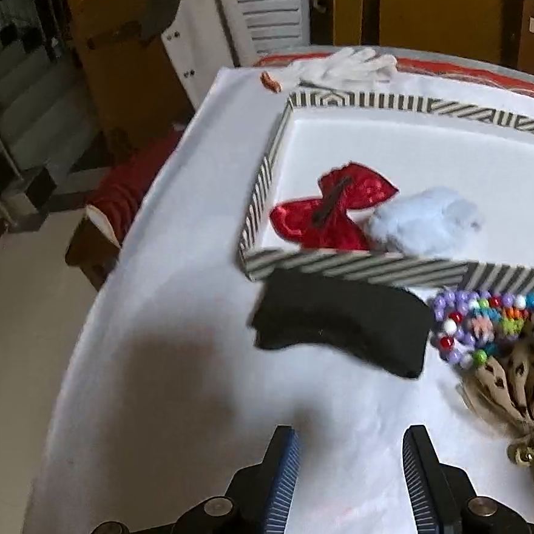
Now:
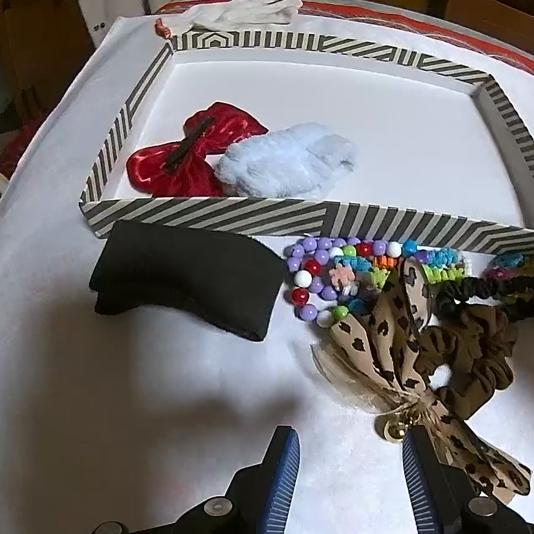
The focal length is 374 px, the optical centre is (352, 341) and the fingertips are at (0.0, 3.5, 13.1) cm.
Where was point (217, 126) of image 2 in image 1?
[355, 185]
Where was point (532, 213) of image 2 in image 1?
out of view
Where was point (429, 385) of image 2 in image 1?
out of view
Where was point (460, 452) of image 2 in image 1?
out of view
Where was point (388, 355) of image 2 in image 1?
[522, 392]
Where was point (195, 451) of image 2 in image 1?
[354, 474]
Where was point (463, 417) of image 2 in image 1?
out of view
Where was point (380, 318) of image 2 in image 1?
[518, 361]
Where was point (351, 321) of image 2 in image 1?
[493, 363]
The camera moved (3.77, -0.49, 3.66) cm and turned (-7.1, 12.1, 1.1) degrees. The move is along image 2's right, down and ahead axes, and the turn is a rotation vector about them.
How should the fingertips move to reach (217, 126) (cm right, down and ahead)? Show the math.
In image 1: (355, 185)
Lens distortion: too large to triangulate
Depth ~ 21.8 cm
Right of the camera ~ -9.5 cm
Down from the camera ~ -15.0 cm
From the fingertips = (right, down, depth) - fingertips = (-9.5, -15.0, 21.8) - (0.0, 3.5, 13.1) = (-9.5, -18.5, 8.7) cm
If I closed now, would that point be between the fingertips? no
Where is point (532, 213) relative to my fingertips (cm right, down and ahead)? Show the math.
In image 1: out of view, so can't triangulate
Depth ~ 26.9 cm
Right of the camera ~ 14.8 cm
Down from the camera ~ -10.5 cm
From the fingertips = (right, down, depth) - fingertips = (14.8, -10.5, 26.9) - (0.0, 3.5, 13.1) = (14.8, -14.0, 13.8) cm
If I closed now, would that point be between the fingertips? no
